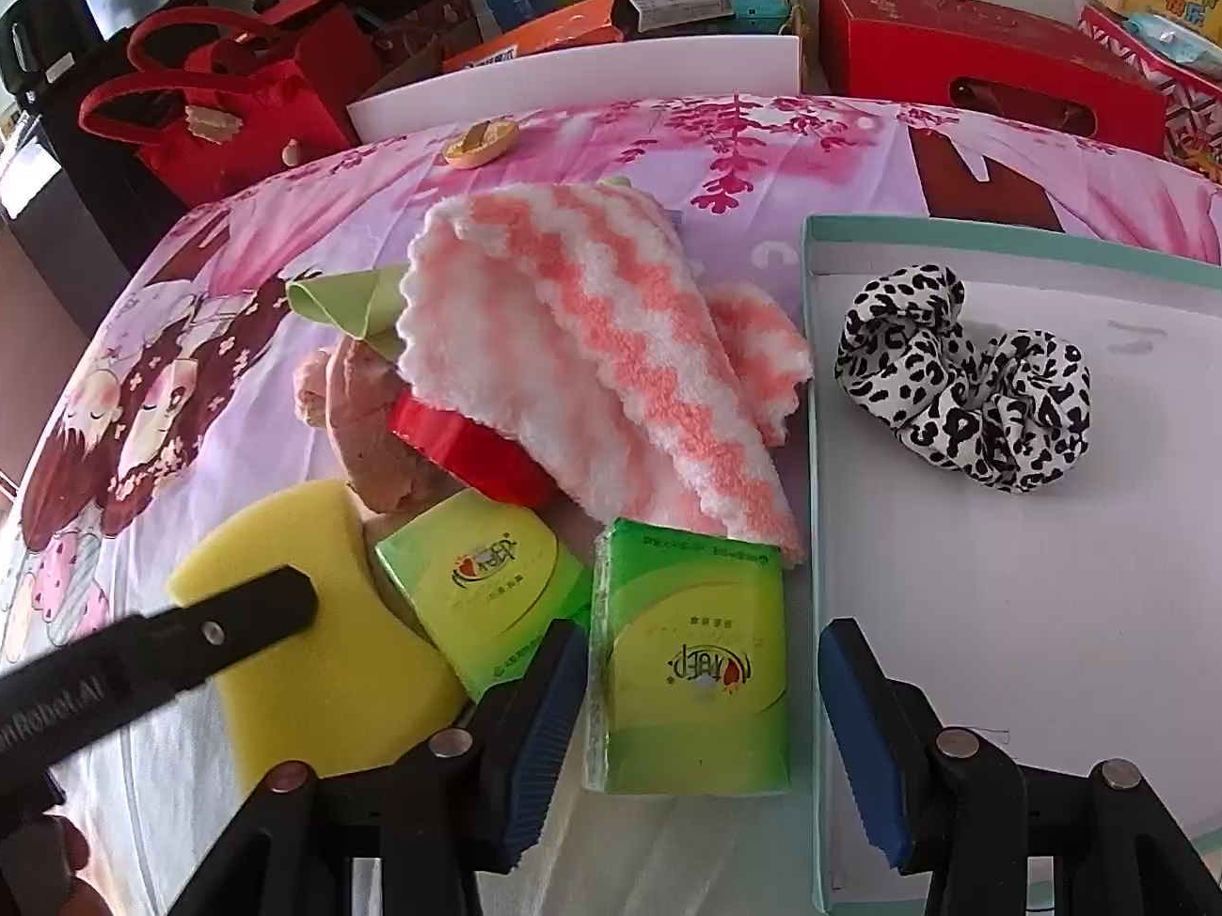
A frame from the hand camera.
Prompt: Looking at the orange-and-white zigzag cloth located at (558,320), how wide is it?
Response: 6.8 cm

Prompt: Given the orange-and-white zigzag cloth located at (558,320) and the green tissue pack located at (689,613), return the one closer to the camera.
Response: the green tissue pack

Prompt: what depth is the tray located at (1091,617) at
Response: 14.6 cm

